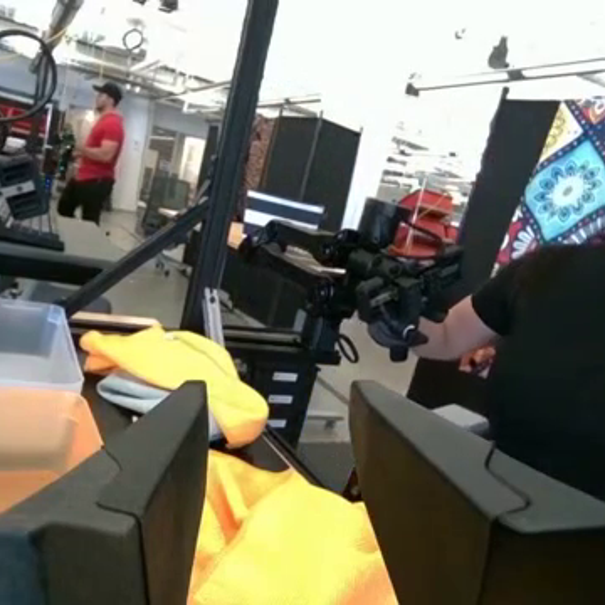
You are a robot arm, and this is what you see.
Which way to the orange towel at column 288, row 552 from the tool tip, left or right?
Answer:
right
Along the gripper's forward direction, how far do the fingertips have left to the orange towel at column 288, row 552 (centimetres)?
Answer:
17 cm
how much up/down does the arm need to go, in the gripper's frame, to face the orange towel at column 288, row 552 straight on
(in centimetres)
Answer:
down: 21 cm
